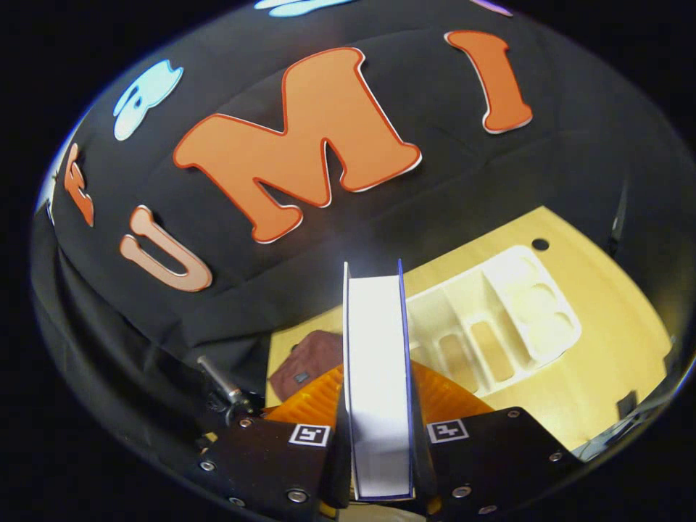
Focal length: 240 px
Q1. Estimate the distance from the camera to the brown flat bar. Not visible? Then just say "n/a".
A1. n/a

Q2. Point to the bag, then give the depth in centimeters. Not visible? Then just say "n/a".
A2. (306,358), 61 cm

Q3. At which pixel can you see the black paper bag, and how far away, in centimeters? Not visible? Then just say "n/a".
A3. n/a

